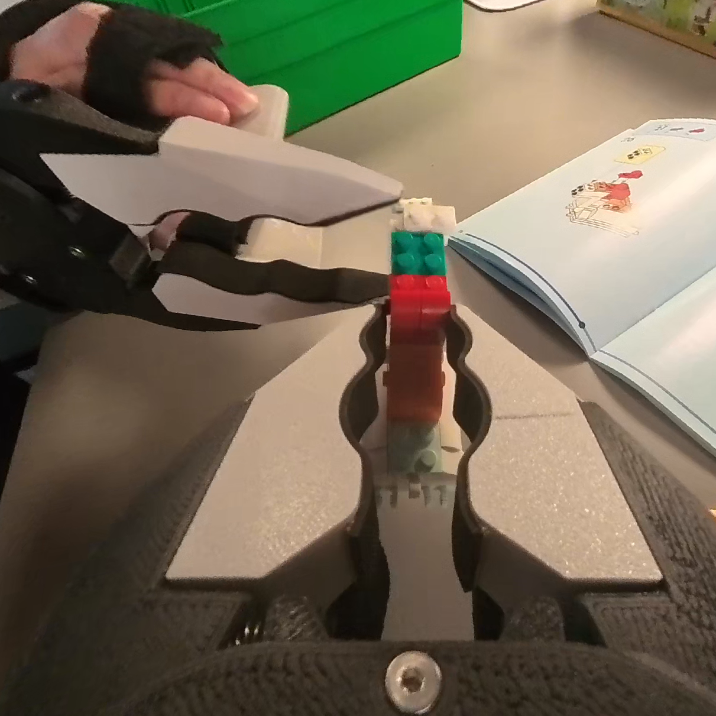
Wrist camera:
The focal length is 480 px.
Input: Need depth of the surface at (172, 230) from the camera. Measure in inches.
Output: About 8.2 in.
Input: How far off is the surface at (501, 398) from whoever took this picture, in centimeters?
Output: Depth: 9.3 cm.
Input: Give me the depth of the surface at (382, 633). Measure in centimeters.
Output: It's 17.0 cm away.
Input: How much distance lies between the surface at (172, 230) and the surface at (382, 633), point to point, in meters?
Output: They're about 0.177 m apart.
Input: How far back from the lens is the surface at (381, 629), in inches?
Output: I'd estimate 6.7 in.
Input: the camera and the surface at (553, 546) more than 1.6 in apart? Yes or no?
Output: Yes
